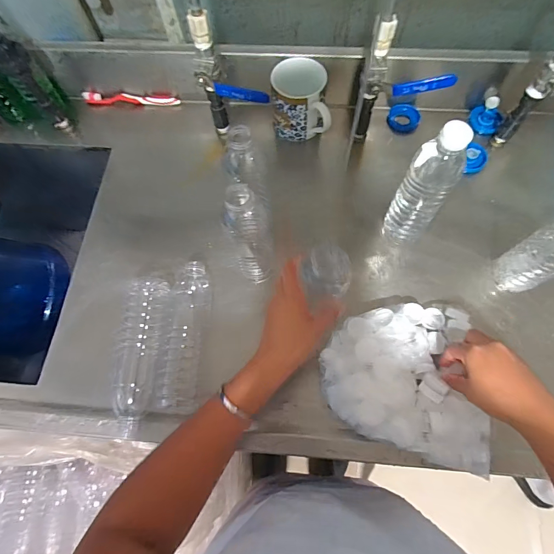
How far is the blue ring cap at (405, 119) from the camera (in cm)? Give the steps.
Opposite edges: (386, 119), (420, 119)
Actual size across the line of sight ≈ 6.3 cm
Size in the image = 420 - 386 = 34 px
Focal length ≈ 350 px
Distance from the camera = focal length · actual size / size in the image = 350 · 6.3 / 34 = 64.9 cm
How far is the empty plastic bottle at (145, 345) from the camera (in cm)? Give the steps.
Opposite edges: (153, 274), (123, 436)
Actual size across the line of sight ≈ 23.7 cm
Size in the image = √((153 - 123)² + (436 - 274)²) = 165 px
Distance from the camera = focal length · actual size / size in the image = 350 · 23.7 / 165 = 50.3 cm
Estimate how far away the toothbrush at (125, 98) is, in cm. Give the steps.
Opposite edges: (82, 98), (181, 101)
Actual size across the line of sight ≈ 19.2 cm
Size in the image = √((181 - 82)² + (101 - 98)²) = 99 px
Distance from the camera = focal length · actual size / size in the image = 350 · 19.2 / 99 = 67.9 cm
